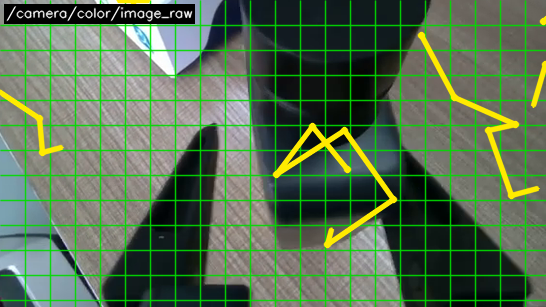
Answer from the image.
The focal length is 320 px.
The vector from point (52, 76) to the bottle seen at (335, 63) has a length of 23.2 centimeters.
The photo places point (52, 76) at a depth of 21.1 centimeters.
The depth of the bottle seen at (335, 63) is 4.8 centimeters.
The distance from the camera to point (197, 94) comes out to 20.3 centimeters.
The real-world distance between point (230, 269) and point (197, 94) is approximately 10.9 centimeters.
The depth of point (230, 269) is 16.7 centimeters.
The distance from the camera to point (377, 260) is 16.8 centimeters.
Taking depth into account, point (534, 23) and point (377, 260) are 18.9 centimeters apart.
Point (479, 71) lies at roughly 20.4 centimeters from the camera.
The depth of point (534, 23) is 21.3 centimeters.
